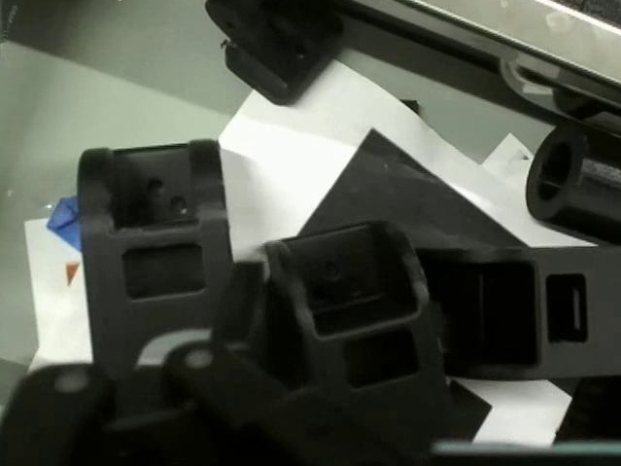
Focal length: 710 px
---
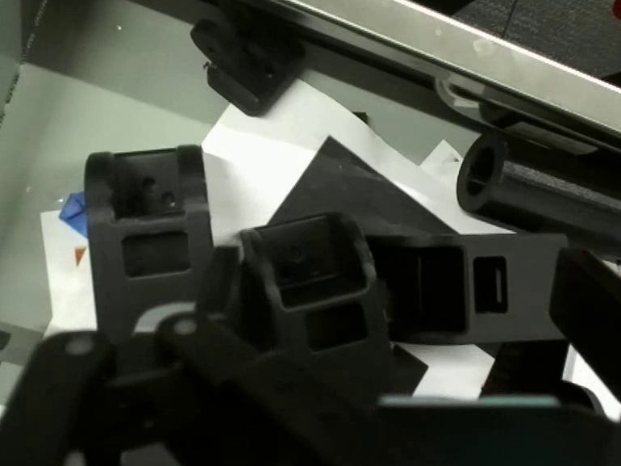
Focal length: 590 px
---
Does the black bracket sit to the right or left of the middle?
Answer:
left
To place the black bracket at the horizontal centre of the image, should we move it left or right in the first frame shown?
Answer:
right
